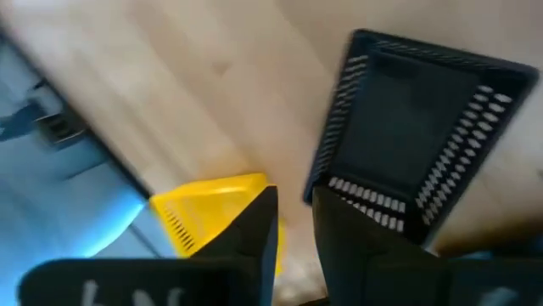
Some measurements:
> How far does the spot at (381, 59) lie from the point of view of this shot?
About 23.2 cm from the camera.
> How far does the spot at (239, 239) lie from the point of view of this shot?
About 6.4 cm from the camera.
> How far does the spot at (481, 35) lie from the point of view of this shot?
About 20.9 cm from the camera.
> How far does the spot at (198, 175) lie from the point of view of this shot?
About 38.1 cm from the camera.
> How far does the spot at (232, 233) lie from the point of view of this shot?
About 6.7 cm from the camera.
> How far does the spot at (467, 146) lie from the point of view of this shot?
About 21.5 cm from the camera.
